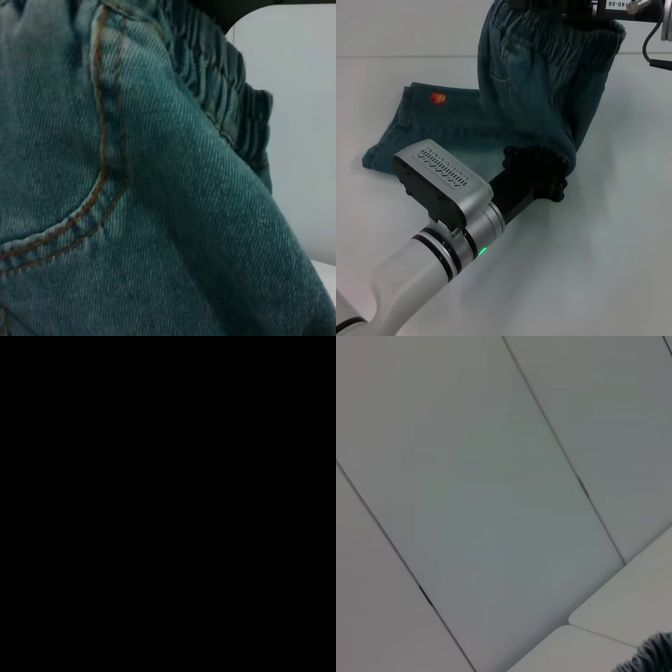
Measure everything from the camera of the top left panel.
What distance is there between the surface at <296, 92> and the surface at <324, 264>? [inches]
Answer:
11.3
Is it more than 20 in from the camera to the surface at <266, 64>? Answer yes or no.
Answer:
Yes
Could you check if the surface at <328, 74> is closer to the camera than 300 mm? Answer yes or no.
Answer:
No
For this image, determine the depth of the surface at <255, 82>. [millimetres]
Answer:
773
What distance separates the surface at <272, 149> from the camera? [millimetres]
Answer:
756
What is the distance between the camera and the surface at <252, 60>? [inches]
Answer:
30.6
